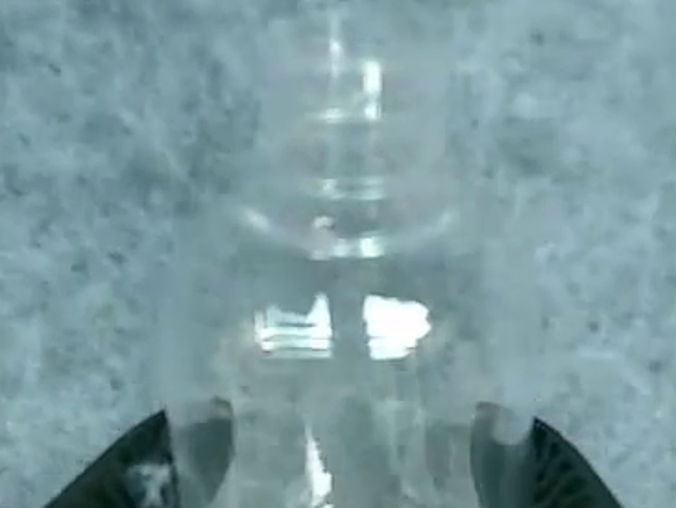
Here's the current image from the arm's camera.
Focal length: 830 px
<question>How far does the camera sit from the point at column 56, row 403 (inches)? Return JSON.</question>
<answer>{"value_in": 5.1}</answer>
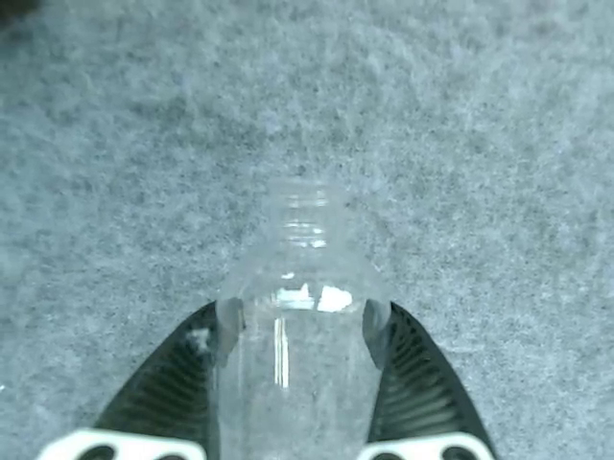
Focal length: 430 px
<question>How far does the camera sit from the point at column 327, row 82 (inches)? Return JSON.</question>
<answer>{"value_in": 5.6}</answer>
